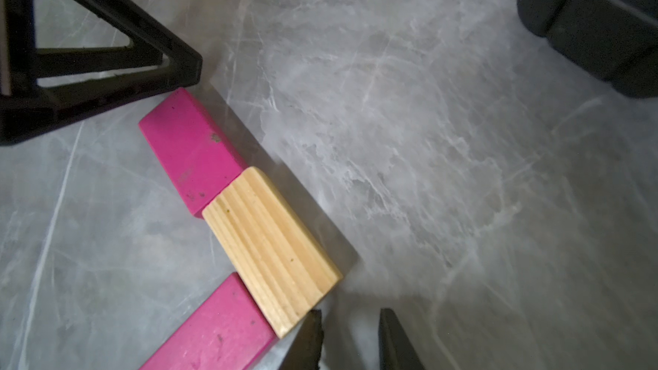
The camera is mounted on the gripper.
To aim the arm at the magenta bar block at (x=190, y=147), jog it 0.074 metres left and 0.048 metres up.
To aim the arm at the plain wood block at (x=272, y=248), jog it 0.031 metres left and 0.021 metres up.
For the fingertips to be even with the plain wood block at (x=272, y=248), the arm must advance 0.015 metres.
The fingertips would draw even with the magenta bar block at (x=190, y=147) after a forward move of 0.048 metres.
